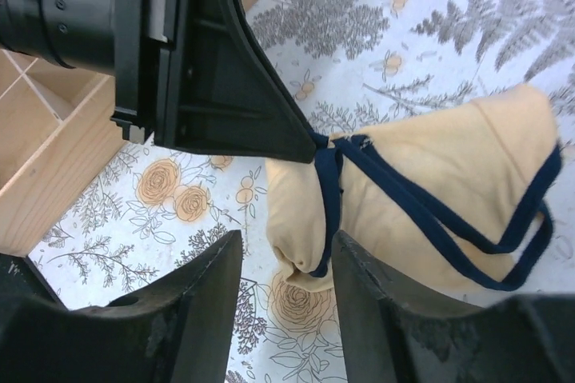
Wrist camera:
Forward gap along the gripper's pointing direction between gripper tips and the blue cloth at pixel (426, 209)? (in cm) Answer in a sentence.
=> The along-axis distance from the fingertips to the blue cloth at pixel (426, 209) works out to 2.1 centimetres.
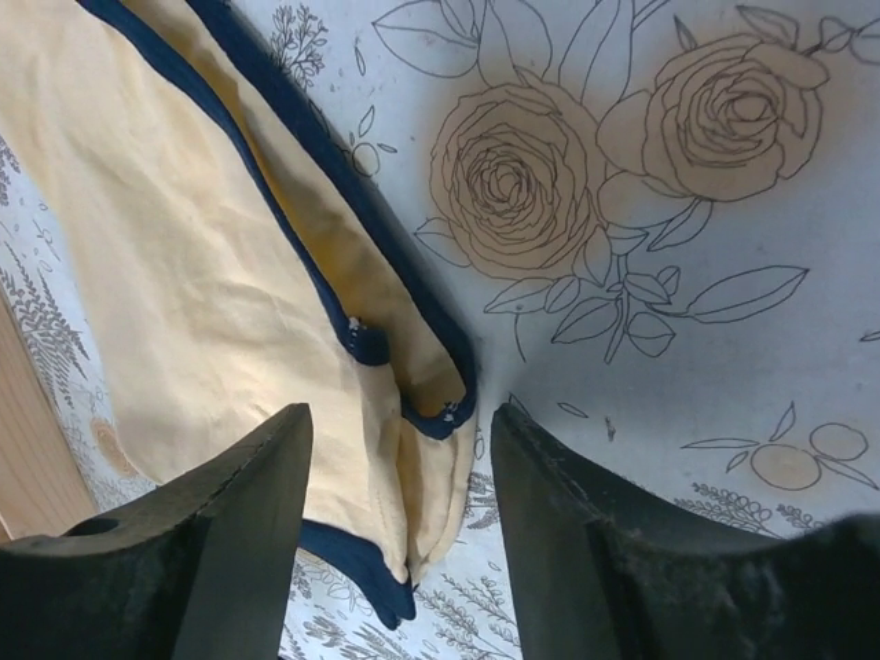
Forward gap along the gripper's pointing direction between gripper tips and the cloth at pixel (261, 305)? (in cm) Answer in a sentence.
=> The along-axis distance from the fingertips to the cloth at pixel (261, 305) works out to 3.8 centimetres.
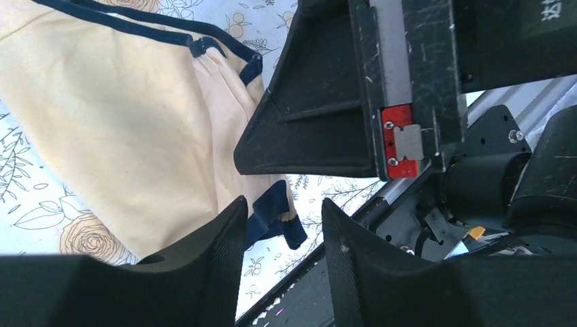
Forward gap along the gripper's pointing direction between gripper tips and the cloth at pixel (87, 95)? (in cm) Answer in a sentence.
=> The along-axis distance from the fingertips to the cloth at pixel (87, 95) works out to 7.8 centimetres.
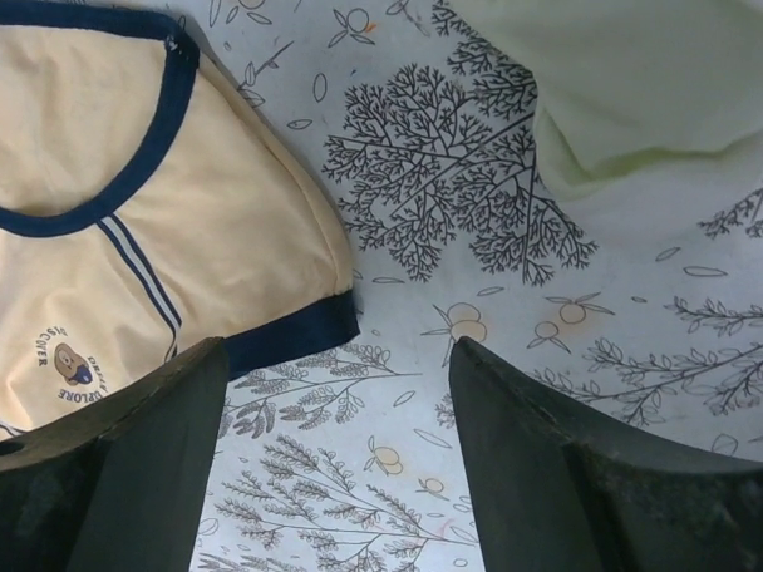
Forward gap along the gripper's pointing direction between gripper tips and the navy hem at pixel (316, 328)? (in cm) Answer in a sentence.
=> The along-axis distance from the fingertips to the navy hem at pixel (316, 328) works out to 1.9 centimetres.
